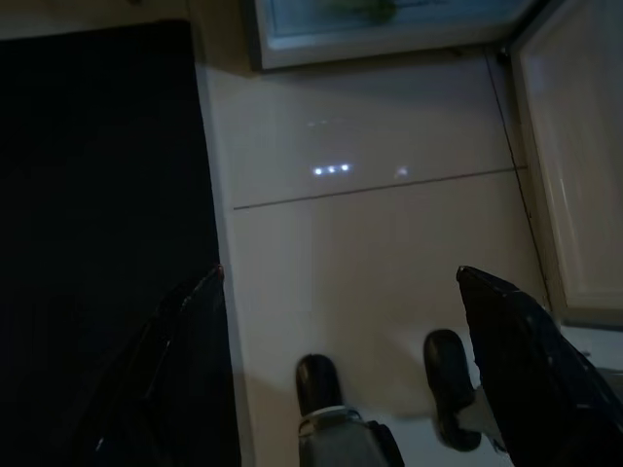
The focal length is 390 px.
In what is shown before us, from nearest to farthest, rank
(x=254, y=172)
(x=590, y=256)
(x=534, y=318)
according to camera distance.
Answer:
(x=534, y=318), (x=590, y=256), (x=254, y=172)

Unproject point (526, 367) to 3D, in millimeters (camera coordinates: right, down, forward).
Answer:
(43, 27, 77)

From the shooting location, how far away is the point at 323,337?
2.182 ft

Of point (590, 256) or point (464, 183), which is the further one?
point (464, 183)

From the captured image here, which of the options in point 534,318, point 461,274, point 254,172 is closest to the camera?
point 534,318

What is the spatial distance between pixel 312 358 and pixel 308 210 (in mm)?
256

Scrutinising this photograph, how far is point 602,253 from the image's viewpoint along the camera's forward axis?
0.57 metres

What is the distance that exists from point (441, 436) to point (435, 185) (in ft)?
1.43

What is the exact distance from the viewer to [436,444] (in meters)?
0.66

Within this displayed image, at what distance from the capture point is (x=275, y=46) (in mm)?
661

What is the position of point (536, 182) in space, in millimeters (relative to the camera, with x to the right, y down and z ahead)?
(400, -92, 692)

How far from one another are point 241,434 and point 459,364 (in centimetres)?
36.7

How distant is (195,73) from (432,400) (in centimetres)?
73.4

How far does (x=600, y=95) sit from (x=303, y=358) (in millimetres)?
601

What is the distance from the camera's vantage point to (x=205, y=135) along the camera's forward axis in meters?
0.71

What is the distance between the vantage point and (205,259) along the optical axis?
67.4 centimetres

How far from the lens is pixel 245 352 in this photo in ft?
2.14

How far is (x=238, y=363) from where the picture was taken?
64.9 centimetres

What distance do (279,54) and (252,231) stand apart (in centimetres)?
31.4

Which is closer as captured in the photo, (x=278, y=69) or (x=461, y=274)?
(x=461, y=274)

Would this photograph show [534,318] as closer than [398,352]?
Yes

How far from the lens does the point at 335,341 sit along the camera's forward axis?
0.67 metres

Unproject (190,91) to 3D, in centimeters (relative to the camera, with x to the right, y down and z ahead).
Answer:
(-23.0, -26.6, 72.4)
